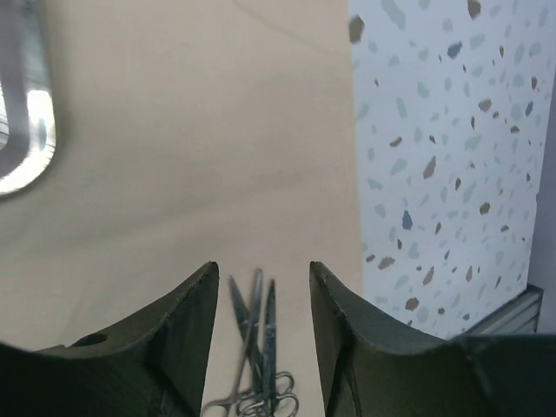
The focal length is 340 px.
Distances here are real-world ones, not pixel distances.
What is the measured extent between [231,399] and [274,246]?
13.1 centimetres

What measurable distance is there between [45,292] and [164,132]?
0.364 ft

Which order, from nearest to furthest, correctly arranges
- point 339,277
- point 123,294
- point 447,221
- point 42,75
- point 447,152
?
point 42,75, point 123,294, point 339,277, point 447,152, point 447,221

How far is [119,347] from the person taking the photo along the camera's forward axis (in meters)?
0.07

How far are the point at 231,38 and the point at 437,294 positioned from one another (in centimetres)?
33.4

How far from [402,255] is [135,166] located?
0.26 metres

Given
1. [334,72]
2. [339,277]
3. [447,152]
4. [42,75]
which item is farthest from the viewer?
[447,152]

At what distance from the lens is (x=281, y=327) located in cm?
27.6

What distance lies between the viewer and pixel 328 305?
9.8cm

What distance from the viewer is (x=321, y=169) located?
255mm

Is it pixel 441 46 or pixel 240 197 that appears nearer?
pixel 240 197

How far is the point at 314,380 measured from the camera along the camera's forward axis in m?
0.31

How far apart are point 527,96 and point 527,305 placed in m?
0.31

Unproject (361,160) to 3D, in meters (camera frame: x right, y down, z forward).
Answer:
(0.063, -0.041, 0.275)

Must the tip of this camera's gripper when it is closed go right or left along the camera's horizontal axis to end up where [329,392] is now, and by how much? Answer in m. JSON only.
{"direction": "right", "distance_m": 0.022}

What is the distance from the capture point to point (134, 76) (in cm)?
18.0

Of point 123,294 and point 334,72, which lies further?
point 334,72

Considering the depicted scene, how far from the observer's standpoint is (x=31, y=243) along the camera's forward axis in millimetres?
177

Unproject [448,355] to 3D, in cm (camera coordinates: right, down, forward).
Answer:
(1.9, 1.6, 3.8)

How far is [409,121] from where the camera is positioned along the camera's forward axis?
289 millimetres

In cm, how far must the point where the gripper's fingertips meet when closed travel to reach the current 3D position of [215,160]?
9.3

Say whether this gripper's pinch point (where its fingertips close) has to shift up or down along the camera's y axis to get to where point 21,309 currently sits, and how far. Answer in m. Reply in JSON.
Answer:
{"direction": "down", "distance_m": 0.029}

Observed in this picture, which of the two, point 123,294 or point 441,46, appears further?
point 441,46

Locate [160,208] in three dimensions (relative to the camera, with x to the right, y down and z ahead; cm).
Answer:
(-7.5, -0.1, 20.5)

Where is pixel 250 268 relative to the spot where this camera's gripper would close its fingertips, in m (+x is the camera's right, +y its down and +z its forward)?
(-0.016, 0.017, 0.099)

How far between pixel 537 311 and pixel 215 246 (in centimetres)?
53.0

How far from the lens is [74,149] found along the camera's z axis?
175 mm
